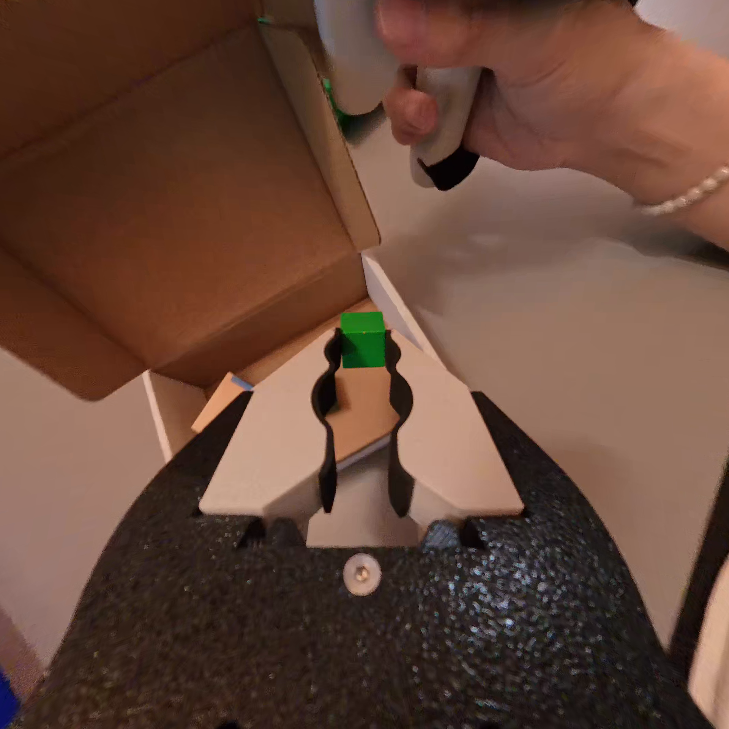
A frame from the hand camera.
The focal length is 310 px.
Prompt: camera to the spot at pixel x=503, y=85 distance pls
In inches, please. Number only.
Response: 5.1

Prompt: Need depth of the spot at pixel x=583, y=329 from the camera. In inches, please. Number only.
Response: 8.0

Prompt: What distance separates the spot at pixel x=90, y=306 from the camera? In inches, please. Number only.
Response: 6.0

